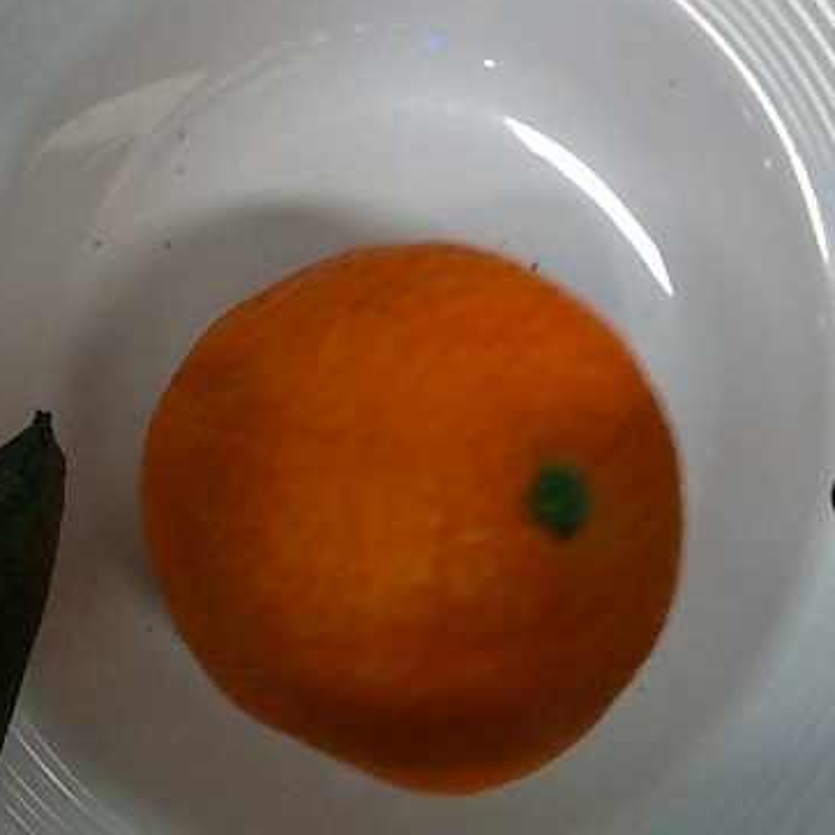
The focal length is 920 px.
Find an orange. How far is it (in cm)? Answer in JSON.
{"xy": [414, 501], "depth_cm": 9.4}
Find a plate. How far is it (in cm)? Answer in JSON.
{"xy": [254, 3], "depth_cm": 14.9}
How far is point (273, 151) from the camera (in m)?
0.160
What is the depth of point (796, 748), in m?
0.164
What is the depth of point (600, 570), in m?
0.096
